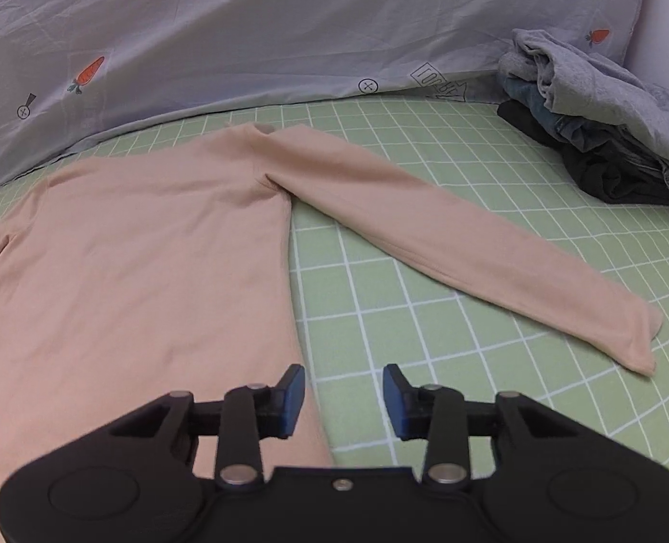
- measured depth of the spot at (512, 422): 6.9 centimeters
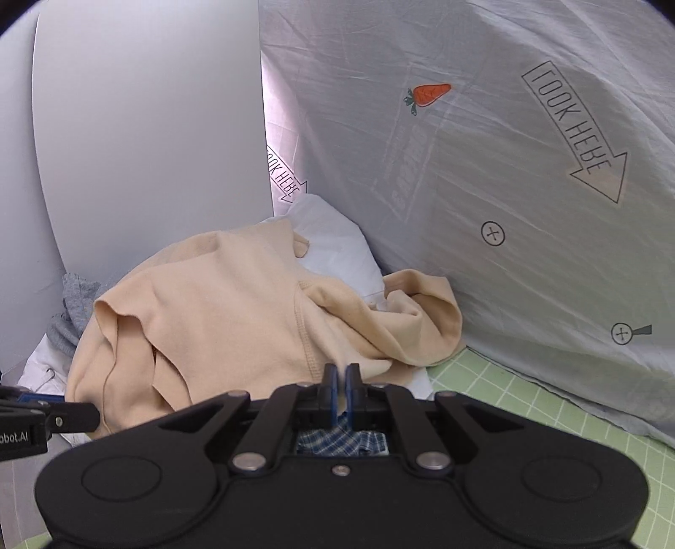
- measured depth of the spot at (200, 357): 17.0 centimeters
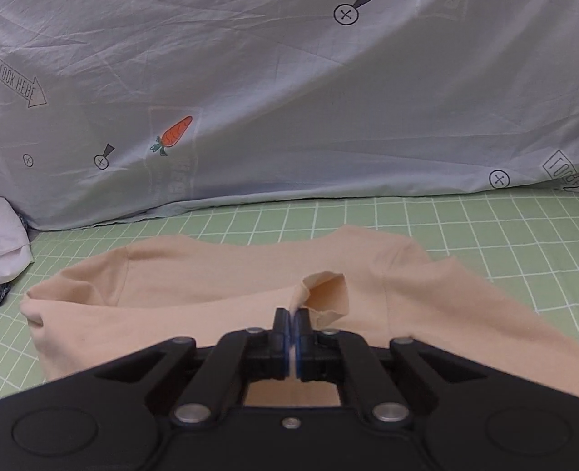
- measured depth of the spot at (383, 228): 38.1 centimeters
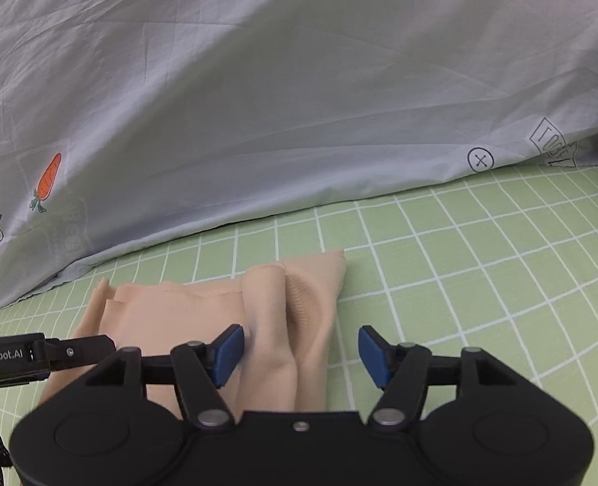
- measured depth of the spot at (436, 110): 24.0 centimeters
